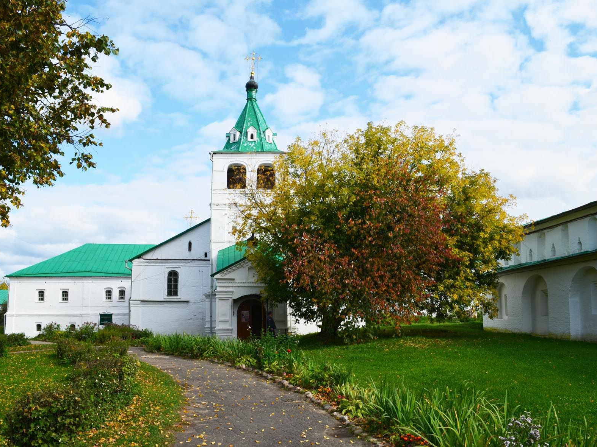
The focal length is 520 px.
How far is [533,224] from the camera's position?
2364cm

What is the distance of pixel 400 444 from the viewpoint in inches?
290

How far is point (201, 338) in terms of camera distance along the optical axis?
20247 mm

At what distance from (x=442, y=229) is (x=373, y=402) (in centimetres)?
1323

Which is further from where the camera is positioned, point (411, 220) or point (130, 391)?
point (411, 220)

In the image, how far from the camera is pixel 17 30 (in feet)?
25.9

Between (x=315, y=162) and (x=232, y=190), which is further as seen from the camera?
(x=232, y=190)

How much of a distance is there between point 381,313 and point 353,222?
361cm

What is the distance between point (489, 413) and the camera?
742 centimetres

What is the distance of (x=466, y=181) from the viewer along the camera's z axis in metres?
22.2

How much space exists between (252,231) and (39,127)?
44.8 feet

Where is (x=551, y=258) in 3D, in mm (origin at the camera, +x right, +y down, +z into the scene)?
(10726, 1494, 22146)

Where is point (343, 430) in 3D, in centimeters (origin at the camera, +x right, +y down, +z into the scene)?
(73, 335, 837)

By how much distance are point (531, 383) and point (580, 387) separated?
884mm

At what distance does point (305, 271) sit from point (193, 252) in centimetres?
1732

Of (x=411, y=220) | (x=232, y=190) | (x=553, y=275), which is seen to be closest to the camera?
(x=411, y=220)

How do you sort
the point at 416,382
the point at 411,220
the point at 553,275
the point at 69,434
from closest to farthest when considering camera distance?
the point at 69,434, the point at 416,382, the point at 411,220, the point at 553,275

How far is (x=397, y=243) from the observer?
18.2 meters

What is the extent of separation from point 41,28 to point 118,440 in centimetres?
661

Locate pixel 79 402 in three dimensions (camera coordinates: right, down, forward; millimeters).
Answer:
(-2963, 2429, 6902)

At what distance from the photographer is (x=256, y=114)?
32.4 meters

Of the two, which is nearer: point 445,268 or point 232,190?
point 445,268

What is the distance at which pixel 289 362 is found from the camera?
13280 millimetres
